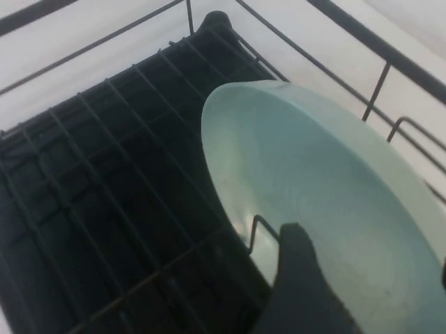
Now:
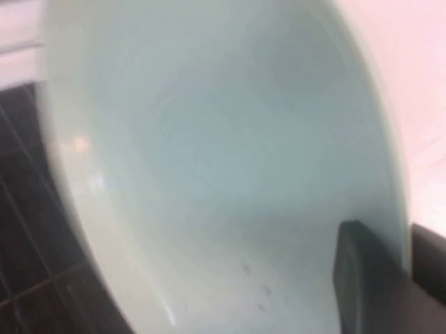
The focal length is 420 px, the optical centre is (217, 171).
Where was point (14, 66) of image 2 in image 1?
[115, 50]
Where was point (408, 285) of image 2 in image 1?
on the gripper
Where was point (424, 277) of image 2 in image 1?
on the gripper
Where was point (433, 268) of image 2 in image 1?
on the gripper
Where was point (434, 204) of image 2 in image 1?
out of view
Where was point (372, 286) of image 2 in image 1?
on the gripper
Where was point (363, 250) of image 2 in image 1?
on the gripper
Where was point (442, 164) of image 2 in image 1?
out of view
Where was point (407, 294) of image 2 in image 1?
on the gripper
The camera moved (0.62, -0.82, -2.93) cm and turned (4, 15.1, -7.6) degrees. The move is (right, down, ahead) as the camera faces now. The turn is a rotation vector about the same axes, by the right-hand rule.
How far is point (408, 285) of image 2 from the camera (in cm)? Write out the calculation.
In image 1: it moves with the camera, so can't triangulate
Estimated depth ≈ 7.9 cm
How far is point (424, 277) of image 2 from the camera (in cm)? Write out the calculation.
In image 1: it moves with the camera, so can't triangulate
Estimated depth ≈ 9.2 cm
